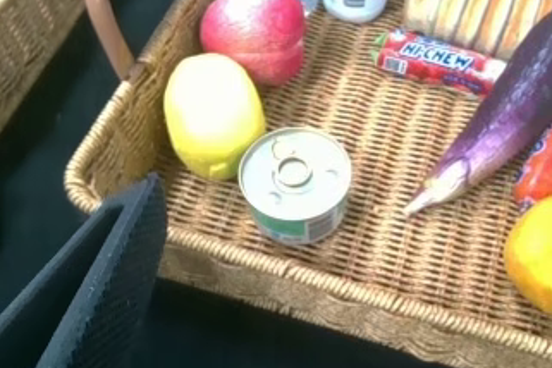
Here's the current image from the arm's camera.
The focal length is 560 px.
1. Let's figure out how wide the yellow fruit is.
2.3 inches
